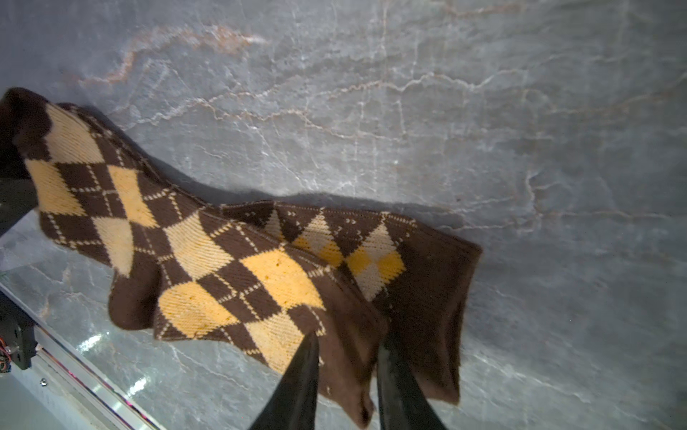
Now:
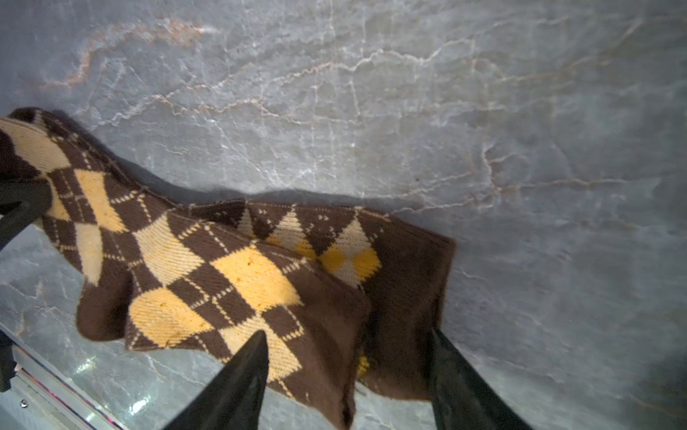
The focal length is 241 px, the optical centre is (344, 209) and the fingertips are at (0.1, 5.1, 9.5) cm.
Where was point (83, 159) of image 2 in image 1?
[116, 156]
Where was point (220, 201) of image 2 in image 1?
[250, 202]
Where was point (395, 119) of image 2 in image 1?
[440, 140]
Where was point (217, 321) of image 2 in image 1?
[243, 316]
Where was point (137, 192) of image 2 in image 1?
[168, 190]
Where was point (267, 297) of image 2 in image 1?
[293, 296]
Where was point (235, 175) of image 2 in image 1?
[274, 182]
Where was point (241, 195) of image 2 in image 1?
[270, 197]
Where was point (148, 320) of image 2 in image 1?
[177, 311]
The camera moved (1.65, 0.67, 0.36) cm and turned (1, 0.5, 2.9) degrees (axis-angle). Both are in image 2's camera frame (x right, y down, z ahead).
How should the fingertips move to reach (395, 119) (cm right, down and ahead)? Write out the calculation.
Same point in image 1: (440, 140)
Lens distortion: small
With the camera's turn undone = (440, 140) rotated by (-1, -0.5, -2.9) degrees = (434, 140)
Disparity in x = 434 − 395 = 39 px
Pixels from centre = 434 − 344 = 90 px
Depth = (focal length × move right − pixels from centre × move ahead) / disparity = (241 × 1.65 − 90 × 0.36) / 39 = (397.65 − 32.4) / 39 = 365.25 / 39 = 9.4 cm
Right of the camera ≈ 2.0 cm
Down from the camera ≈ -3.3 cm
Offset = (right, down, depth) − fingertips = (2.0, -3.3, 9.4) − (0.1, 5.1, 9.5) = (1.9, -8.4, -0.1) cm
Would closing now pinch that exact spot? no
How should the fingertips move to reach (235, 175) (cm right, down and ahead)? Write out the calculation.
Same point in image 1: (274, 182)
Lens distortion: small
With the camera's turn undone = (274, 182) rotated by (-1, -0.5, -2.9) degrees = (271, 190)
Disparity in x = 271 − 235 = 36 px
Pixels from centre = 271 − 344 = -73 px
Depth = (focal length × move right − pixels from centre × move ahead) / disparity = (241 × 1.65 − (-73) × 0.36) / 36 = (397.65 − (-26.28)) / 36 = 423.93 / 36 = 11.8 cm
Right of the camera ≈ -5.3 cm
Down from the camera ≈ -1.5 cm
Offset = (right, down, depth) − fingertips = (-5.3, -1.5, 11.8) − (0.1, 5.1, 9.5) = (-5.4, -6.6, 2.3) cm
Would closing now pinch that exact spot? no
